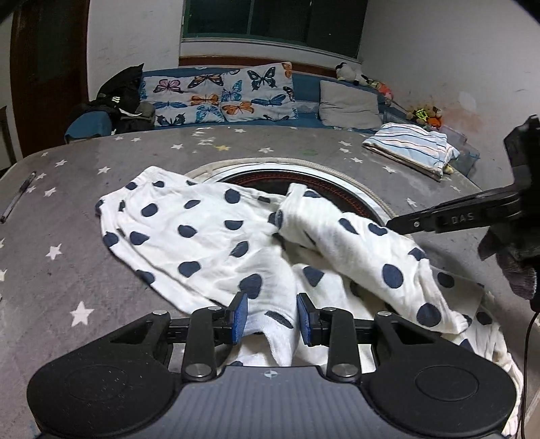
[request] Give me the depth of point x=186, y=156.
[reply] 37.1 cm
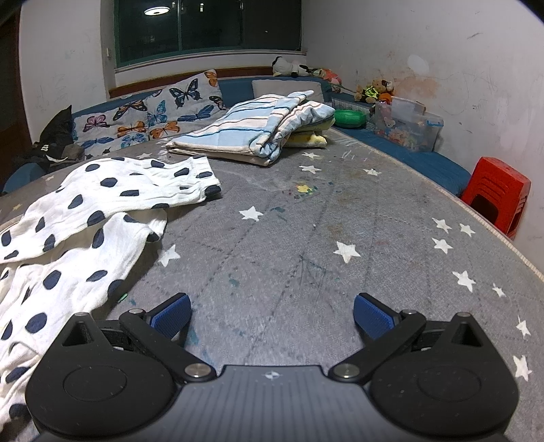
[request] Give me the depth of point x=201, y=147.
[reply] 34.8 cm
